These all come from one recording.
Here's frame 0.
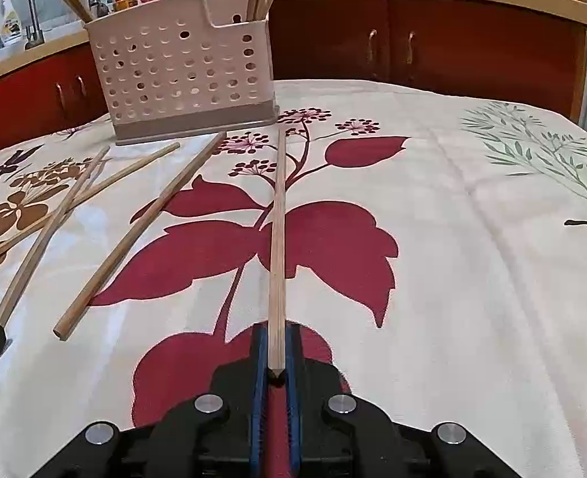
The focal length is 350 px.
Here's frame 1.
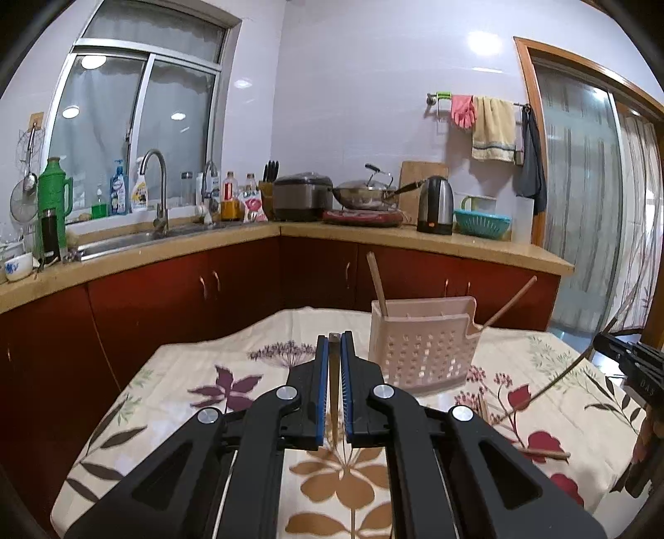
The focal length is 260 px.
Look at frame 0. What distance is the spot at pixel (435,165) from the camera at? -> Approx. 244 millimetres.
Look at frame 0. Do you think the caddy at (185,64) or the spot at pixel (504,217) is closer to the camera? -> The spot at pixel (504,217).
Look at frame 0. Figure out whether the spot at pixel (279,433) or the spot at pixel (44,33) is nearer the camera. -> The spot at pixel (279,433).
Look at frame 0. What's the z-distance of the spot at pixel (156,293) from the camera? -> Approx. 160 millimetres.
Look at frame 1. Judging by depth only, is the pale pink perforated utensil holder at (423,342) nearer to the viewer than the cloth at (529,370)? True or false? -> True.
